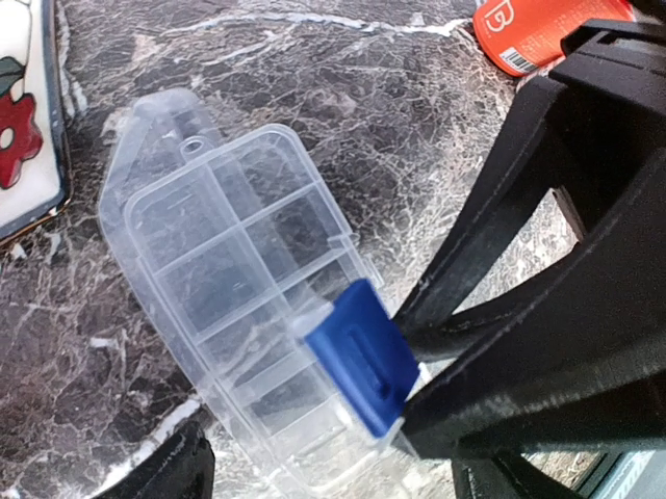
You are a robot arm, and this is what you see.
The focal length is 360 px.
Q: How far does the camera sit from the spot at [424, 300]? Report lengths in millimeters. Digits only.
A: 83
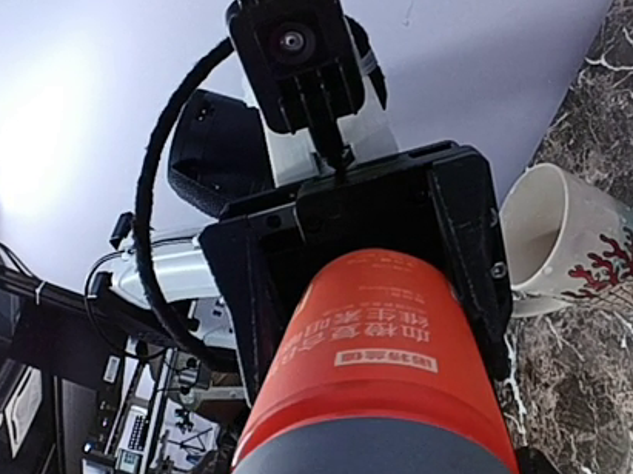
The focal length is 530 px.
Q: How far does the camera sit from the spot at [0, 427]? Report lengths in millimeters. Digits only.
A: 3940
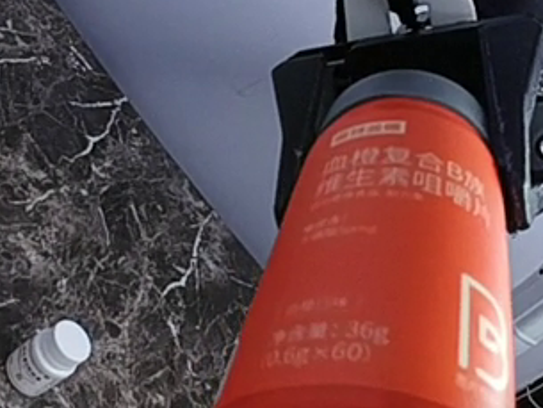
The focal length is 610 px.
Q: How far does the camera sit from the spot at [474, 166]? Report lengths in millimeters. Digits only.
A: 131
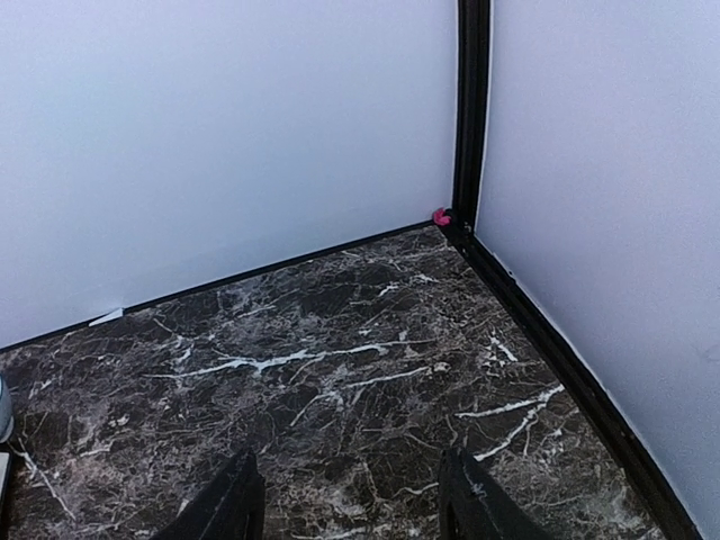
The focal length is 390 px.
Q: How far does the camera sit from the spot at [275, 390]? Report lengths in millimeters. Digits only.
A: 374
